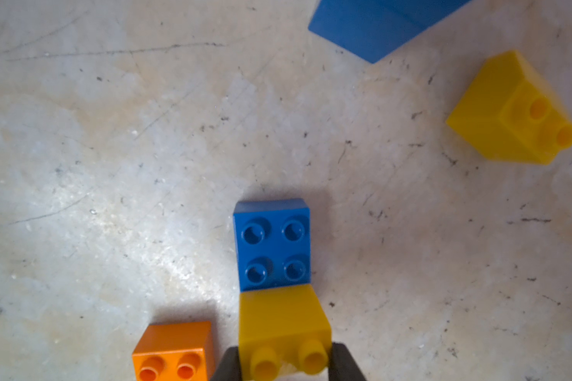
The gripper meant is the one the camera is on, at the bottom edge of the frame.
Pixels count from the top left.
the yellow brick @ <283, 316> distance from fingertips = 1.8cm
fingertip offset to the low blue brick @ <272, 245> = Left: 0.5cm, then up: 3.1cm, then forward: 2.9cm
